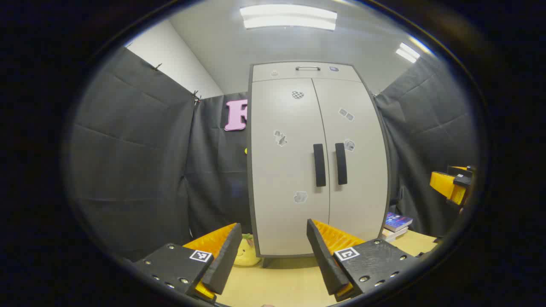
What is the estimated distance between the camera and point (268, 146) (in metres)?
0.46

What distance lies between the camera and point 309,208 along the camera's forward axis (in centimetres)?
42.2

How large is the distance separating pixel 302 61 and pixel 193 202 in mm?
1303

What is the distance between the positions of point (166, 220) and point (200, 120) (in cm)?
93.0

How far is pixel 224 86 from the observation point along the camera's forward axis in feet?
7.11

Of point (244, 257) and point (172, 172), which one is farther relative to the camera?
point (172, 172)

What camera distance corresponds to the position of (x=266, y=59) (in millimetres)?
1492

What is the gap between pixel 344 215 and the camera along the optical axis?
393mm

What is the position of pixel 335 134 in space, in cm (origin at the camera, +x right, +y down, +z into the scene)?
(22.6, -8.7, 43.9)

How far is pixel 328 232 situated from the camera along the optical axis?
0.11 metres

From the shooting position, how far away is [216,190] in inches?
36.96

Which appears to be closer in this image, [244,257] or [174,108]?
[244,257]

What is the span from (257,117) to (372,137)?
45.7 centimetres

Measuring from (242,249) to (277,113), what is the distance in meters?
0.78

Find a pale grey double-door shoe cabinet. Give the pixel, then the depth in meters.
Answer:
(298, 179), 0.440 meters

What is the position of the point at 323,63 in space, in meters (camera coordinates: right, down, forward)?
(0.264, -0.526, 0.500)

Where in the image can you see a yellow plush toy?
(245, 251)

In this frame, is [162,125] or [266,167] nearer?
[266,167]

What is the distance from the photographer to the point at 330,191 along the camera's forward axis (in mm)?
416
